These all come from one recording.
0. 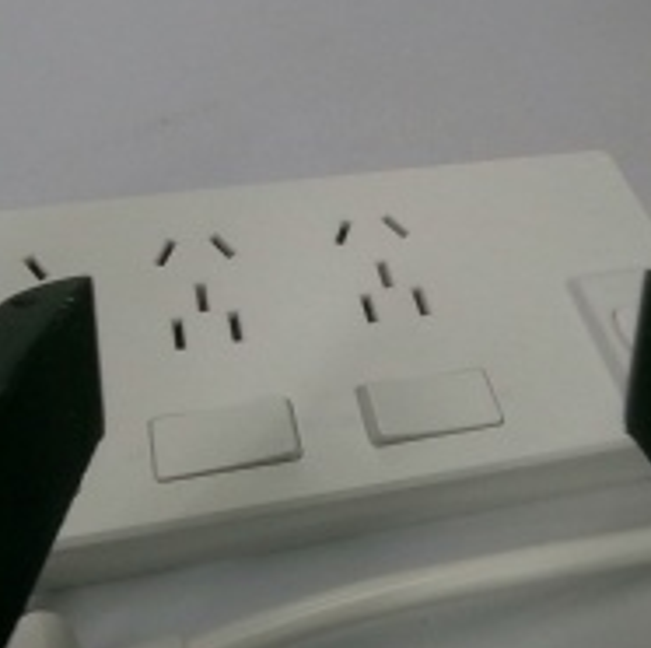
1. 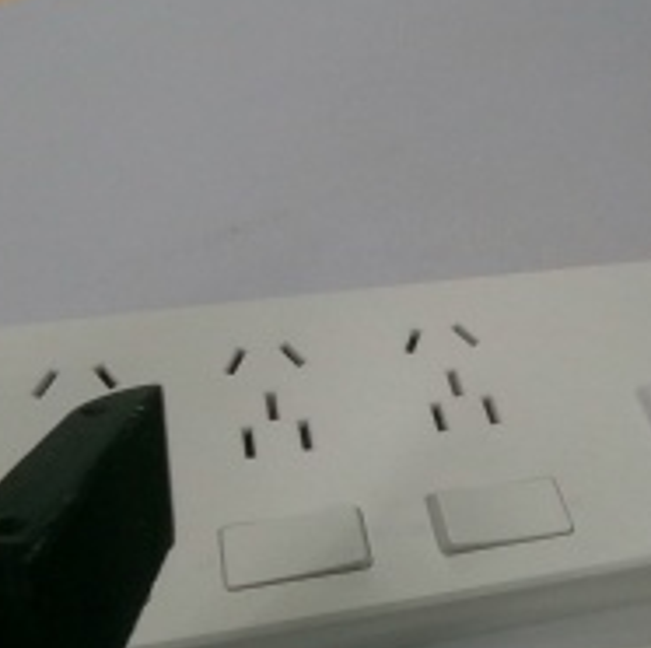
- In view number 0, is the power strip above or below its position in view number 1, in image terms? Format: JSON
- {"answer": "above"}
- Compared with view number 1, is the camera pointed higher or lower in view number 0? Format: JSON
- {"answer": "lower"}
